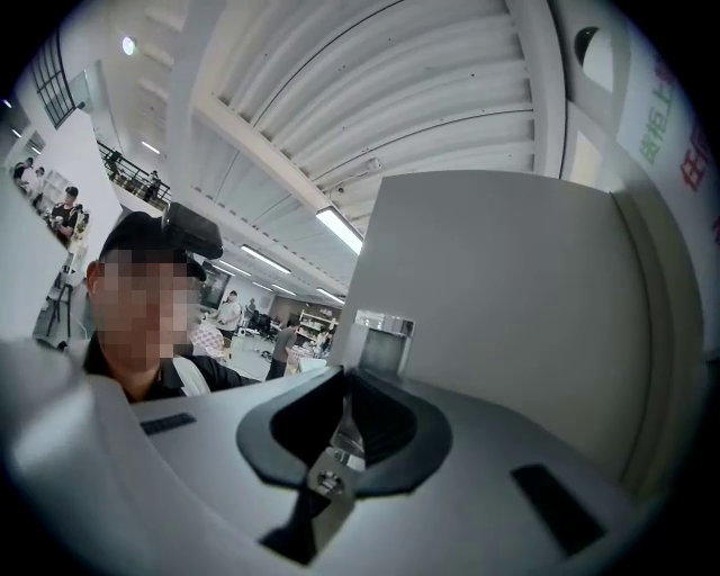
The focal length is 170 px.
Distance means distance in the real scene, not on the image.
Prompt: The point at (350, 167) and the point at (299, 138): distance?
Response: 47.2 centimeters

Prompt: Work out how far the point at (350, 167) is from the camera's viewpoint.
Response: 124.7 centimeters

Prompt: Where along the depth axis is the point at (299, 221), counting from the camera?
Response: 225.6 centimeters

